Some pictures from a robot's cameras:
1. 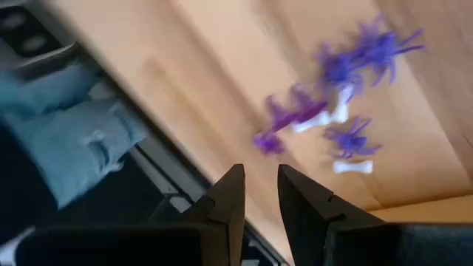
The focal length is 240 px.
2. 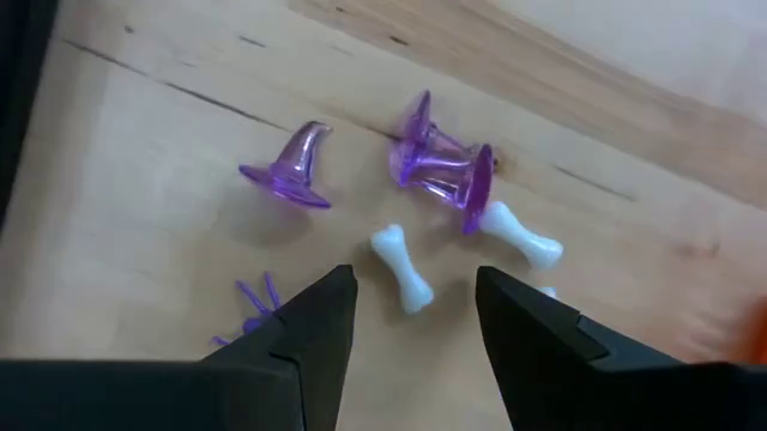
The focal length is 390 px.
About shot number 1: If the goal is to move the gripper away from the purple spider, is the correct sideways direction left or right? left
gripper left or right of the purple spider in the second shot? right
